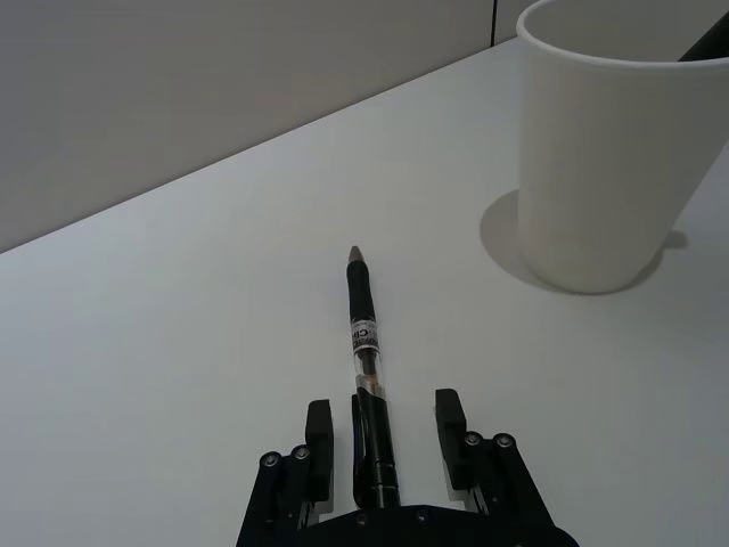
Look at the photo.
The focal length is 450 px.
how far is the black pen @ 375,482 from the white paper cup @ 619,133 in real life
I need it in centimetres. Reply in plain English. Looks like 14.8 centimeters.
